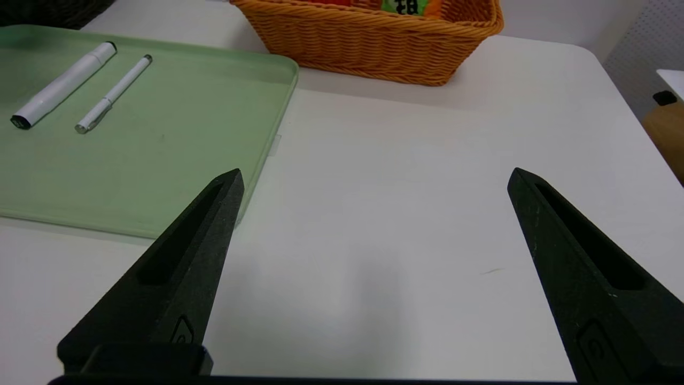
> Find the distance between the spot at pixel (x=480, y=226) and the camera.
Close to 11.4 inches.
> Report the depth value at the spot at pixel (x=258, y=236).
10.5 inches from the camera.
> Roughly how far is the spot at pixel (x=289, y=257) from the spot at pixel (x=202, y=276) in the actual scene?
About 6.7 inches apart.
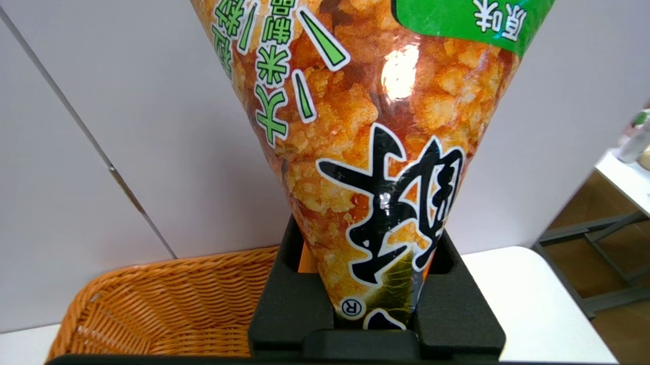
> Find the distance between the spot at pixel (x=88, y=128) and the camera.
Close to 7.7 inches.
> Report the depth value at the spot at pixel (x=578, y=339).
13.0 inches from the camera.
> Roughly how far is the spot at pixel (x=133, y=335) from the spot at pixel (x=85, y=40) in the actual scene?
About 10.9 inches apart.
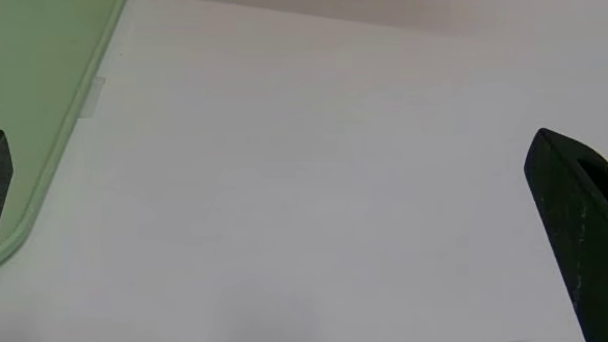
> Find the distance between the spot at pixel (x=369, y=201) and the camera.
Close to 12.5 inches.
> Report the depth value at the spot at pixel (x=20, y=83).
12.9 inches from the camera.
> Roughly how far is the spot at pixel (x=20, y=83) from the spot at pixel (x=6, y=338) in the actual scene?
About 5.6 inches apart.
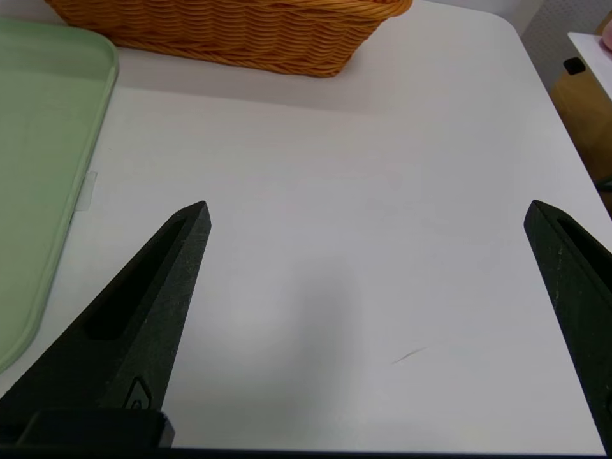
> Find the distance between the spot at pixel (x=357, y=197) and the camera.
Close to 11.8 inches.
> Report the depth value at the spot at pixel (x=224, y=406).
8.2 inches from the camera.
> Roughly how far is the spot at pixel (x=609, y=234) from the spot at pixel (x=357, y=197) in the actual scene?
About 8.3 inches apart.
